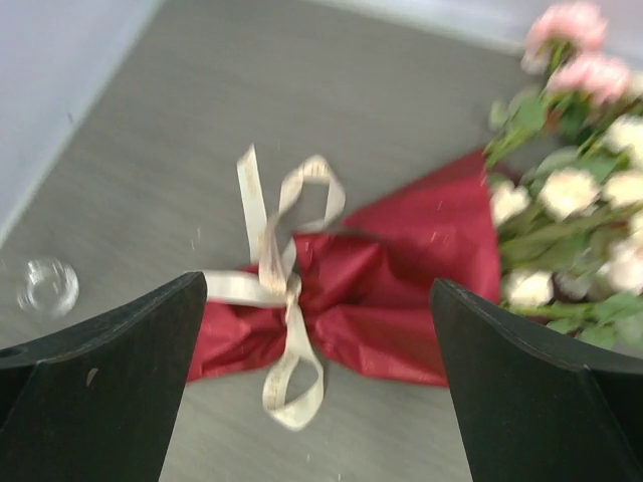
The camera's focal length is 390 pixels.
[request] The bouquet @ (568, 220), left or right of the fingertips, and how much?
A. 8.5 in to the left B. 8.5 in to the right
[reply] B
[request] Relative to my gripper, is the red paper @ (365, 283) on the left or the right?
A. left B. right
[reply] B
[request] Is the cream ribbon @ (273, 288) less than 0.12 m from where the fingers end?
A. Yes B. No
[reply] B
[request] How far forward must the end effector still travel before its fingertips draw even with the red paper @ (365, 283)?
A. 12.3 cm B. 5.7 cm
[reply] A
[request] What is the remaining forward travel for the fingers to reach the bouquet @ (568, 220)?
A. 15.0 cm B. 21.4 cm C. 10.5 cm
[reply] A
